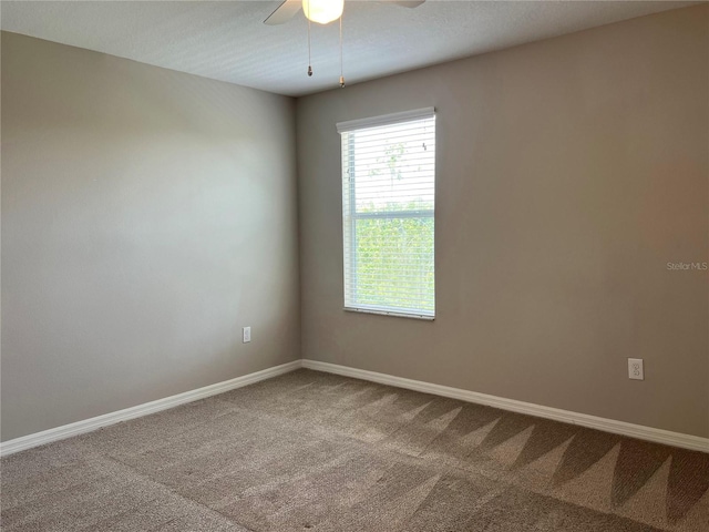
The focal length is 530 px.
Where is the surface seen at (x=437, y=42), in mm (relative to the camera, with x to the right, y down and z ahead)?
(486, -1315, 3131)

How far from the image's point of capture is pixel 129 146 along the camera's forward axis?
11.1ft

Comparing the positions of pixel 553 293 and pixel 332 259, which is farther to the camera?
pixel 332 259

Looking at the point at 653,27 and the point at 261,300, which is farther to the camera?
the point at 261,300

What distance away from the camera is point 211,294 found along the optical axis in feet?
12.8

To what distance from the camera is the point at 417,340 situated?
3.84 meters

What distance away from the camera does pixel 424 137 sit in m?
3.71

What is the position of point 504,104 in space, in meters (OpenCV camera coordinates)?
(0.94, -1.01, 3.31)

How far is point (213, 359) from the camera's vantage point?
3902 millimetres

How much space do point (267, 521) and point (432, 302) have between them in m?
2.00

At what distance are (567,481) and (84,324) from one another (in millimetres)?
2788

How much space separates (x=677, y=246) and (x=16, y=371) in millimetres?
3623

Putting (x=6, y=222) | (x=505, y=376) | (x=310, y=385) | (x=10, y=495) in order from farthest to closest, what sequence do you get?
(x=310, y=385) → (x=505, y=376) → (x=6, y=222) → (x=10, y=495)

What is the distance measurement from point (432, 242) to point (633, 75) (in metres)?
1.55

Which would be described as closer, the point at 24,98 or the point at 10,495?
the point at 10,495

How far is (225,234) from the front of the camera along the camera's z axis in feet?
13.0

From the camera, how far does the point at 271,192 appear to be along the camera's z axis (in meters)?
4.30

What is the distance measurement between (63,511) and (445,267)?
2.54 m

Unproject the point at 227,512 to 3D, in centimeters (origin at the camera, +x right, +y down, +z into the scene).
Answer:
(-53, 104, 224)

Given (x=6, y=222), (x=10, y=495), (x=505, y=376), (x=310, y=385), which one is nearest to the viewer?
(x=10, y=495)

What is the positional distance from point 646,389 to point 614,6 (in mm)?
2023

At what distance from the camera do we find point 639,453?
107 inches

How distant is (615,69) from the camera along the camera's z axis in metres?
2.92
